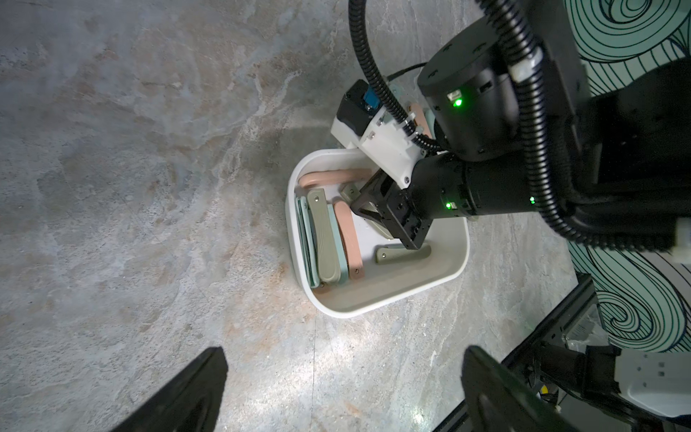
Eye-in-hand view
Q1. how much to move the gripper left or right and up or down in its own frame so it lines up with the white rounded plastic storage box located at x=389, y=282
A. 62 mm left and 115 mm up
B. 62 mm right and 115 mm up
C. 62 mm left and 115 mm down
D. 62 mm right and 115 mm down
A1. D. 62 mm right and 115 mm down

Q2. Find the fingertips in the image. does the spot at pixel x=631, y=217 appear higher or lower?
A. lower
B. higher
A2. B. higher

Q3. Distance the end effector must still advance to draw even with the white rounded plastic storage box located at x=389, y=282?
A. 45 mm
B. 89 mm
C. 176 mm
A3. C. 176 mm

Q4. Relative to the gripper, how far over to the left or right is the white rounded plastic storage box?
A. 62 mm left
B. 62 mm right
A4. B. 62 mm right

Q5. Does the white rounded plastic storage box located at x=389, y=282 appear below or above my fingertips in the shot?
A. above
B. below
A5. A. above

